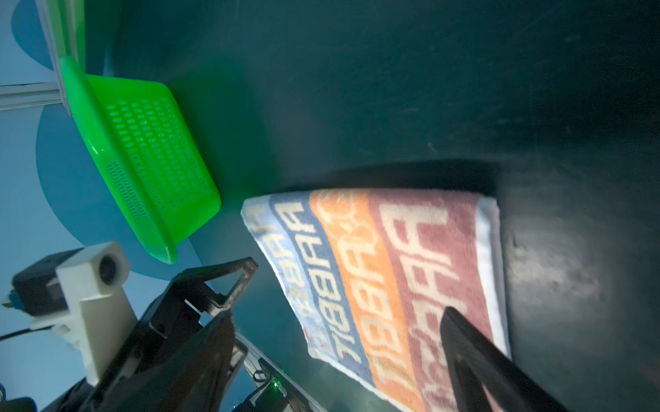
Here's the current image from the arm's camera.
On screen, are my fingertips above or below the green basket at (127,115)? Below
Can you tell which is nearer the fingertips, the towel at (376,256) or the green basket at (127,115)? The towel
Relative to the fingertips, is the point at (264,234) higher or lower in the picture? Higher
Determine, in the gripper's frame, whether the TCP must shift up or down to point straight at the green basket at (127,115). Up
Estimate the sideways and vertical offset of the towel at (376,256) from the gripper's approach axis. Right: 3.7 cm and down: 3.1 cm
